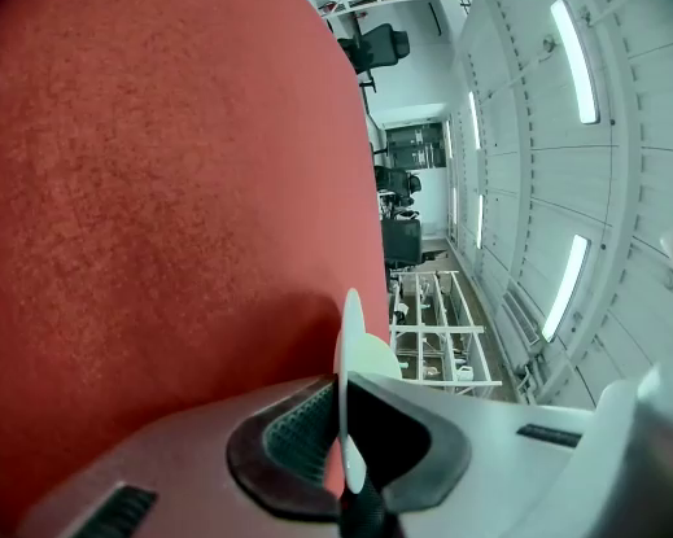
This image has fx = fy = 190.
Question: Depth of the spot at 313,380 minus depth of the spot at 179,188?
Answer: 42 mm behind.

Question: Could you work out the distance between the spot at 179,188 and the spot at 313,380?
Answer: Approximately 100 mm.

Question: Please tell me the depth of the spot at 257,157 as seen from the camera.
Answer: Looks like 82 mm.

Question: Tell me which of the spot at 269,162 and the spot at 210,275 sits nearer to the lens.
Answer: The spot at 210,275, I think.

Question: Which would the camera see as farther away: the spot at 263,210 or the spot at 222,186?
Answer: The spot at 263,210 is deeper.

